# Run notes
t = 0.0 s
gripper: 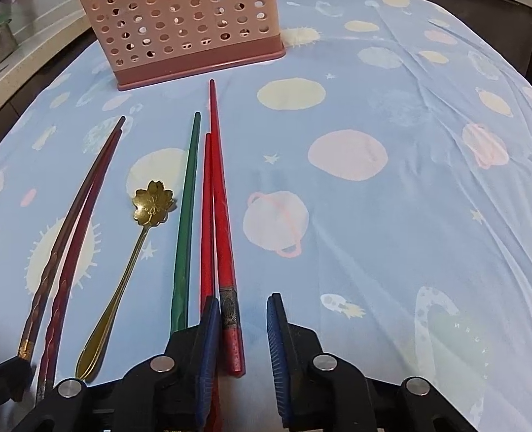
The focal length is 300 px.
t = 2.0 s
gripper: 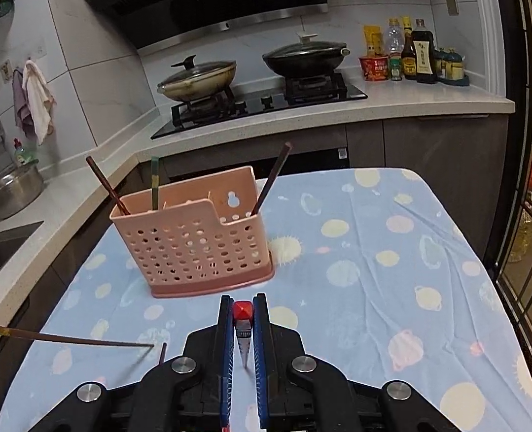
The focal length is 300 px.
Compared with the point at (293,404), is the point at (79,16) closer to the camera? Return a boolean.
False
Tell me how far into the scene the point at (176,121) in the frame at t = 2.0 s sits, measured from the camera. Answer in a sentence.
Looking through the camera, the point at (176,121) in the frame at t = 2.0 s is about 109.3 centimeters away.
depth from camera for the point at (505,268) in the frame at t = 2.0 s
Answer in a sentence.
The camera is separated from the point at (505,268) in the frame at t = 2.0 s by 102.1 centimeters.
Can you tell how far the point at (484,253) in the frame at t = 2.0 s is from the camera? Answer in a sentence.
The camera sees the point at (484,253) in the frame at t = 2.0 s at a depth of 112.1 centimeters.
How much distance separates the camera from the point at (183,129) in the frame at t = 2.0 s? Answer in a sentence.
The distance between the lens and the point at (183,129) in the frame at t = 2.0 s is 100.1 centimeters.
